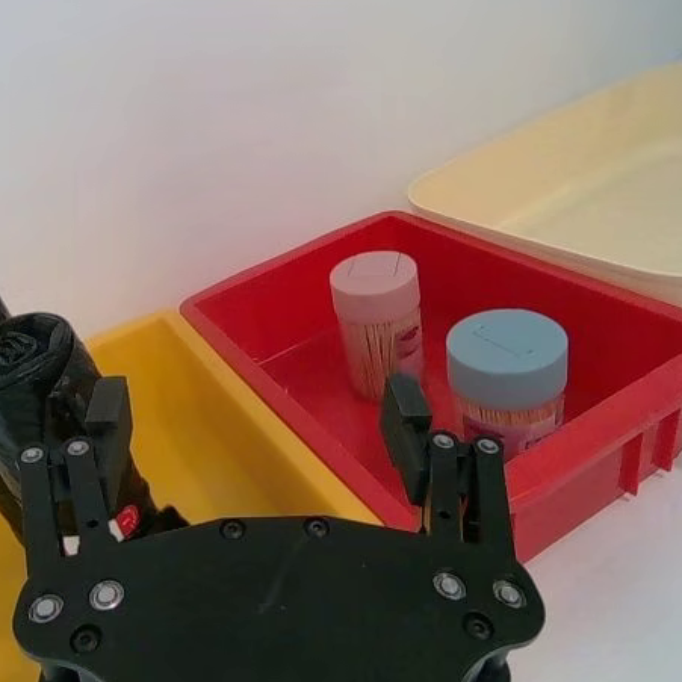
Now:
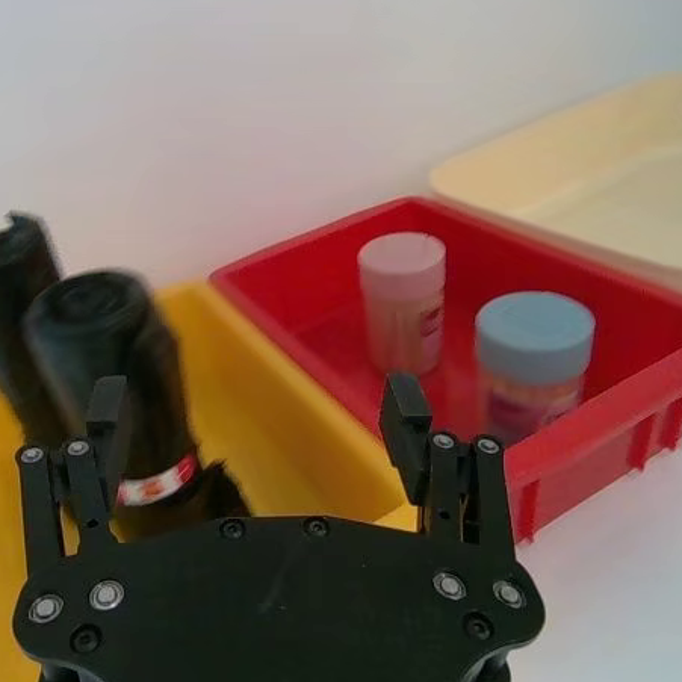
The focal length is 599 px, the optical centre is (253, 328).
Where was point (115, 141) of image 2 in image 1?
[77, 170]
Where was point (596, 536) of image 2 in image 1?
[589, 568]
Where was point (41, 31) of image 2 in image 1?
out of view
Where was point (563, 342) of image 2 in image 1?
[538, 361]
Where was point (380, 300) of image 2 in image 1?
[350, 322]
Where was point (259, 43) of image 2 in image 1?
[222, 64]
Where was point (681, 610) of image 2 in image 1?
out of view
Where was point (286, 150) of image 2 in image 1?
[257, 171]
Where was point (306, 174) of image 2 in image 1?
[279, 195]
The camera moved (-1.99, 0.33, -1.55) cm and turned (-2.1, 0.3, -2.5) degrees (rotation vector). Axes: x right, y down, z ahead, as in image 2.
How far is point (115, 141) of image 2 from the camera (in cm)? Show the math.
In image 1: (77, 170)
Lens distortion: small
Without the rotation = (77, 170) rotated by (2.1, -0.3, 2.5) degrees = (79, 138)
Disparity in x = 79 - 115 = -36 px
Pixels from centre = 79 - 253 = -174 px
Depth = (focal length * move right - pixels from centre * move ahead) / disparity = (599 * (-1.99) - (-174) * (-1.55)) / (-36) = (-1192.01 - 269.7) / (-36) = -1461.71 / (-36) = 40.6 cm
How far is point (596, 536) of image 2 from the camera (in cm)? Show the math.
In image 1: (589, 568)
Lens distortion: small
Without the rotation = (589, 568) rotated by (2.1, -0.3, 2.5) degrees = (570, 556)
Disparity in x = 570 - 596 = -26 px
Pixels from centre = 570 - 253 = 317 px
Depth = (focal length * move right - pixels from centre * move ahead) / disparity = (599 * (-1.99) - 317 * (-1.55)) / (-26) = (-1192.01 - (-491.35)) / (-26) = -700.66 / (-26) = 26.9 cm
